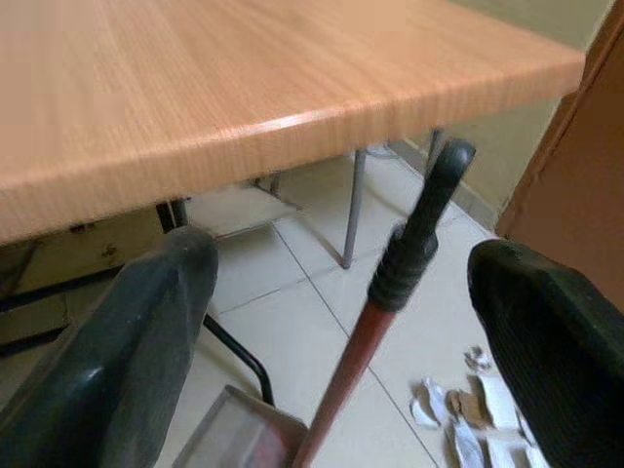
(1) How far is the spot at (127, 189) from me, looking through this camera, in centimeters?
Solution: 14.6
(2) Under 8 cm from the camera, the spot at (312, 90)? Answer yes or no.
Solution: No.
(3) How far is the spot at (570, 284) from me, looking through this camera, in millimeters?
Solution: 70
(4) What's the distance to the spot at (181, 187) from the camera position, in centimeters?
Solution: 15.7
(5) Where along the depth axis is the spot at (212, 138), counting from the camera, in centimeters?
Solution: 15.2
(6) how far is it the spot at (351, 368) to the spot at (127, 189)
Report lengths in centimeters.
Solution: 16.9
